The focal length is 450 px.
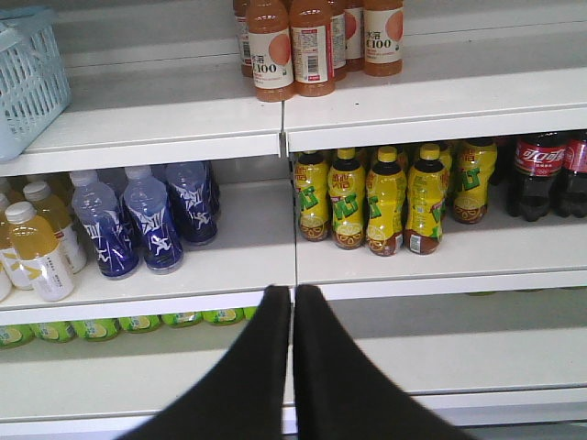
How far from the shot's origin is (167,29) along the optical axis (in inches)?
34.65

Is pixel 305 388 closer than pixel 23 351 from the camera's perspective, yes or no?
Yes

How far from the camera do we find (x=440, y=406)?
87.4 centimetres

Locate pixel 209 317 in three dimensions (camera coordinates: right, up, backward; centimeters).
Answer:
(-19.2, -26.0, -105.3)

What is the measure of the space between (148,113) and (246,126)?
0.589 ft

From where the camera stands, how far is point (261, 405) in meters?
0.066

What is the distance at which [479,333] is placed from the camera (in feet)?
3.224

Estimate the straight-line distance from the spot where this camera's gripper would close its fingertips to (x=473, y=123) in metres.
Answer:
0.564

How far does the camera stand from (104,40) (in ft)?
2.920

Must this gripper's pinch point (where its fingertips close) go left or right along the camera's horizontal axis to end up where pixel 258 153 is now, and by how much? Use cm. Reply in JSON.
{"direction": "left", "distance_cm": 4.7}

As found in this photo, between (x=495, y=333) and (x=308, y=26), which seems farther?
(x=495, y=333)

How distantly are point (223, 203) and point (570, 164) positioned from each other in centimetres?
69.0

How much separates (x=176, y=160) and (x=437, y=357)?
0.670 meters

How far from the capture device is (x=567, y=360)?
912mm

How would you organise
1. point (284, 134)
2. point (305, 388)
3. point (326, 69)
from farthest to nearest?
point (326, 69) > point (284, 134) > point (305, 388)

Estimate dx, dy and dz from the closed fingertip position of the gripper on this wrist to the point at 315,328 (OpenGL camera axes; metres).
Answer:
(0.005, 0.005, 0.028)

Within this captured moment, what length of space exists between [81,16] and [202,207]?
1.402 feet

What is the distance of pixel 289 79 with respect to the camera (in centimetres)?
70.9

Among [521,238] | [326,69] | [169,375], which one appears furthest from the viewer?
[169,375]

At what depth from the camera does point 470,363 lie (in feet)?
3.031

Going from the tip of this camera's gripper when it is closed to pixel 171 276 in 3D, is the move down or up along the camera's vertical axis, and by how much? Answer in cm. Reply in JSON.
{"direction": "down", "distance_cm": 10.2}

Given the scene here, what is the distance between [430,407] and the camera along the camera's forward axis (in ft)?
2.871

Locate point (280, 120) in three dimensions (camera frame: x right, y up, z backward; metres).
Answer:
(-0.018, 0.123, -0.654)

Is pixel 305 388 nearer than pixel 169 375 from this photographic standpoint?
Yes

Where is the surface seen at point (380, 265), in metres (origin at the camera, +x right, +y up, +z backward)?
(0.157, -0.108, -0.814)

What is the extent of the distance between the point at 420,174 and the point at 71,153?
20.71 inches

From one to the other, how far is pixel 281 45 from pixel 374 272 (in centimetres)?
41.1
